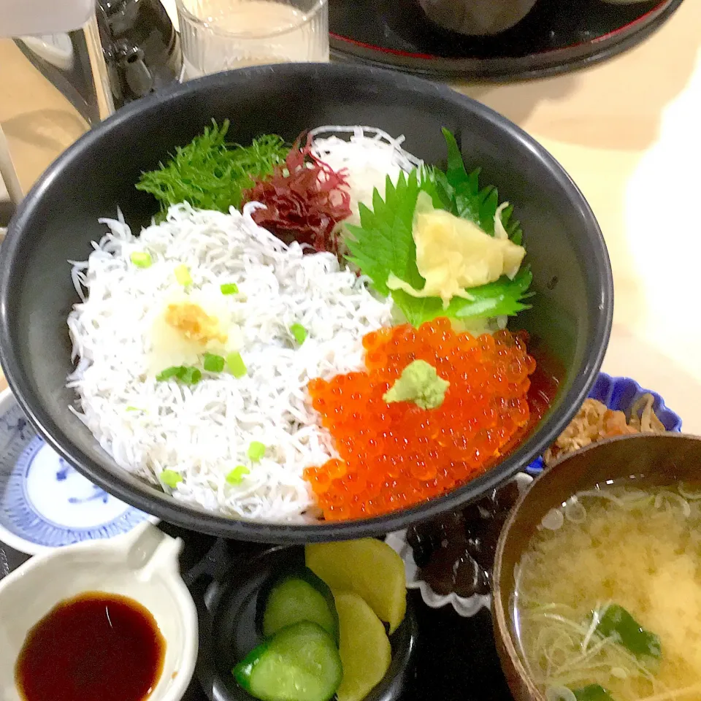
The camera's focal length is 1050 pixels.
true width of the pickled cucumber slice near 300,604 (cm): 2.4
true width of the red seaweed garnish near 302,201 (cm): 3.4
length estimate for the green seaweed garnish near 212,169 (cm): 5.8
